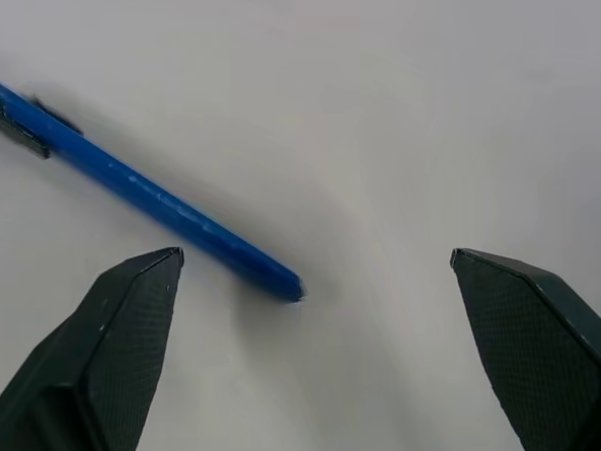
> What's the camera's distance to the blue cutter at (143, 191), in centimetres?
11.9
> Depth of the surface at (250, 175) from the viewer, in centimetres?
13.2
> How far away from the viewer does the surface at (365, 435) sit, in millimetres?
107
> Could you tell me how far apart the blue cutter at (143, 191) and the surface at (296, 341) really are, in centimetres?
6.4
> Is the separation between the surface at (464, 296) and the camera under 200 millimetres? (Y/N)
Y
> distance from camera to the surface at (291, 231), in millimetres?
127
